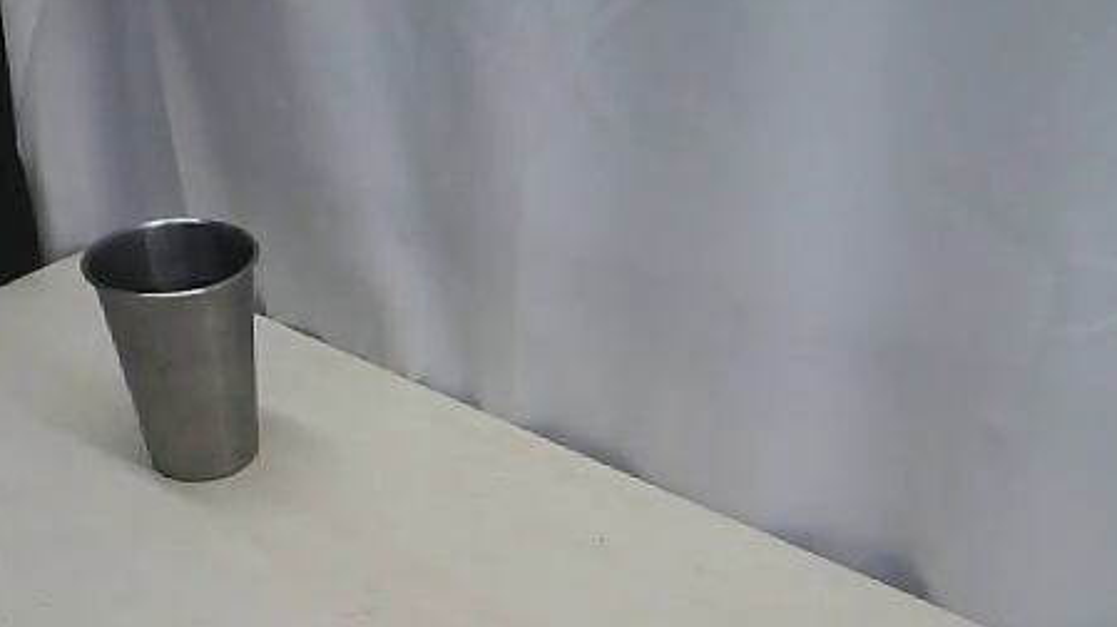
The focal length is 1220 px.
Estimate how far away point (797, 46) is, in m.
0.53
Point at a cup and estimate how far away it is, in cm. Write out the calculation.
Position in the image: (180, 344)
Edge pixels: (170, 220), (170, 478)
Size in pixels = 478 − 220 = 258 px
Physical size ≈ 14.2 cm
Distance from the camera = focal length × physical size / size in pixels = 1220 × 14.2 / 258 = 67.1 cm
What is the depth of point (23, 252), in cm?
90.7
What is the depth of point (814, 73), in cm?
52.7
